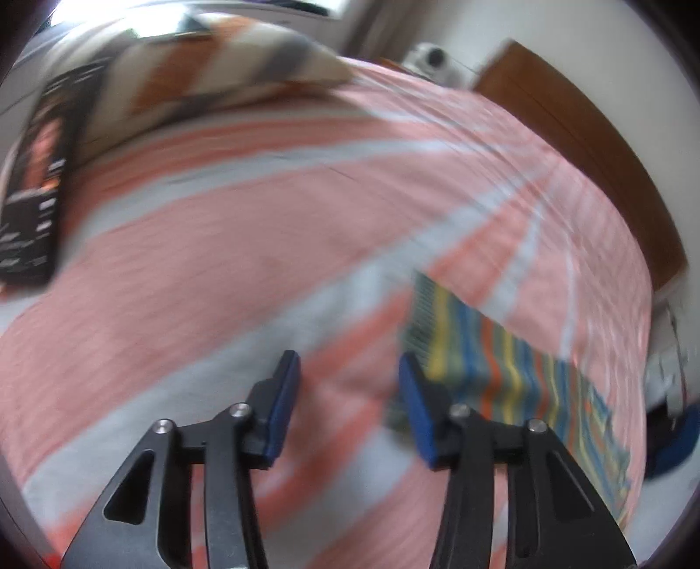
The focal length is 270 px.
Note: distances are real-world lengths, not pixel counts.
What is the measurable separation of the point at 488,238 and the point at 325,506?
0.276 metres

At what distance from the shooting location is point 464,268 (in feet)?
0.694

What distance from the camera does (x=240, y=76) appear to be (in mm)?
170

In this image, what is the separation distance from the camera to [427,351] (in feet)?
0.494

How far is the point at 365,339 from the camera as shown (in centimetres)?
14.2

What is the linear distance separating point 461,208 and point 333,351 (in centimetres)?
21.9

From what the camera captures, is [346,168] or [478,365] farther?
[346,168]

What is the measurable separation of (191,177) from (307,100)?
0.667ft

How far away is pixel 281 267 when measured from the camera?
142 millimetres

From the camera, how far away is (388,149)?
263mm

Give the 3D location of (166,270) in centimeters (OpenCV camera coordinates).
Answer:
(-9.0, -0.9, 11.2)

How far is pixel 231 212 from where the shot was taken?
14.5 centimetres

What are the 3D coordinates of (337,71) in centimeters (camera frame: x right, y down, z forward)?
(-1.2, -26.8, 25.2)

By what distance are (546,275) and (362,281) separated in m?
0.293

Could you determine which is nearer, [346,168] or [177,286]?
[177,286]

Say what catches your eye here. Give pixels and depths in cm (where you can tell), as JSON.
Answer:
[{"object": "pink-and-white striped bedspread", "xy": [262, 244], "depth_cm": 14.4}, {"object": "brown wooden headboard", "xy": [582, 145]}]

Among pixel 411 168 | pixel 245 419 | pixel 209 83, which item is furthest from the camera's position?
pixel 411 168

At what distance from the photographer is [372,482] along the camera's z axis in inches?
4.14
